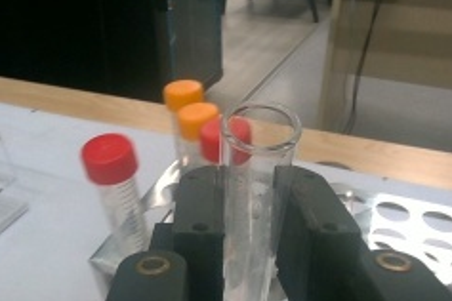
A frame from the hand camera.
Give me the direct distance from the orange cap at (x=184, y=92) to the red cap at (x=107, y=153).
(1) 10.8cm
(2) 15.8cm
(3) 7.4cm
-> (3)
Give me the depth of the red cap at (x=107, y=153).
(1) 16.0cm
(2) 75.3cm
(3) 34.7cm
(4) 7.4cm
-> (1)
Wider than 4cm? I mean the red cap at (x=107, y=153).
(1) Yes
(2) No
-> (2)
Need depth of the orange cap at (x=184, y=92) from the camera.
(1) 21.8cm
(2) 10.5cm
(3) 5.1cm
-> (1)
